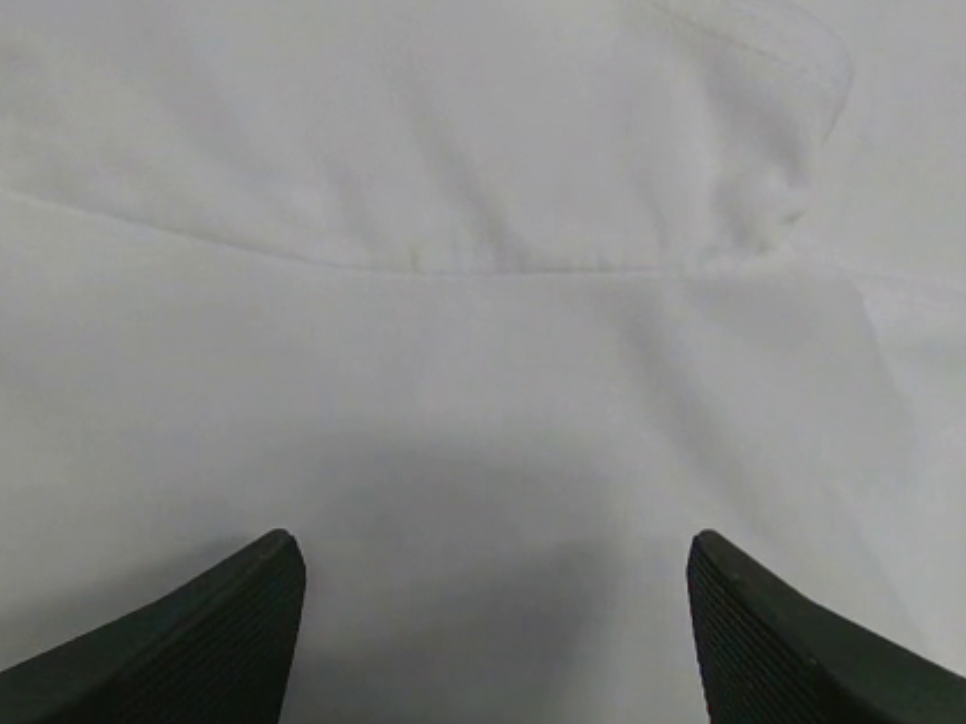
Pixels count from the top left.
Input: sideways offset the cloth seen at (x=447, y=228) vs gripper
(Unit: centimetres)
Output: 0.9cm to the left.
Input: How far ahead along the tool axis is the cloth from the TCP?
A) 3.7cm
B) 6.3cm
Output: B) 6.3cm
